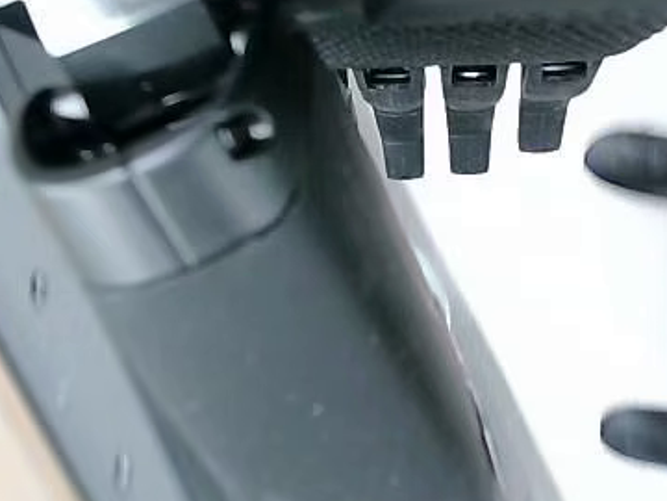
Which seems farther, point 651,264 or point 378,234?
point 651,264

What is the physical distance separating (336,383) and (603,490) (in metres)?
0.682

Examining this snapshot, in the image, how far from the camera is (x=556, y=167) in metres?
0.587

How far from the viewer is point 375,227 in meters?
0.068

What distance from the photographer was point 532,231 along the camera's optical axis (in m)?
0.607

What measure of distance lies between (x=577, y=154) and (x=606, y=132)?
0.123ft

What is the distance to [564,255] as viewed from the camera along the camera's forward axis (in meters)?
0.596

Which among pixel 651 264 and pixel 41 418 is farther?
pixel 651 264

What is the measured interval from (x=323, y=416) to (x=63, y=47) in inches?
1.93

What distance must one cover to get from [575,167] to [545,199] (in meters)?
0.046

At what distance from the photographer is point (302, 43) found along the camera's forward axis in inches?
2.41

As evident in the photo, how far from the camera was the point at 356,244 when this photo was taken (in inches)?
2.52

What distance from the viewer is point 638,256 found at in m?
0.563

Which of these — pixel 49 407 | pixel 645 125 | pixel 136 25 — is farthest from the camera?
pixel 645 125

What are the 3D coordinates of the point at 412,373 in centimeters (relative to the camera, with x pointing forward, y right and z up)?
(7.4, 1.0, -1.7)

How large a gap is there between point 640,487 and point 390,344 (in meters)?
0.677

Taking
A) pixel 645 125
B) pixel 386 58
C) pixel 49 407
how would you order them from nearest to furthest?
pixel 386 58, pixel 49 407, pixel 645 125

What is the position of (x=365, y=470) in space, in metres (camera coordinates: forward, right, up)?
(0.078, 0.004, -0.031)

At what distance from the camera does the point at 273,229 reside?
5.6 cm

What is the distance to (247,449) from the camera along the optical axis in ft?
0.239

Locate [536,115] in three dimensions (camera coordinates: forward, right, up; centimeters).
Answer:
(14.1, 5.3, 3.5)

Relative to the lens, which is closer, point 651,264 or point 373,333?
point 373,333
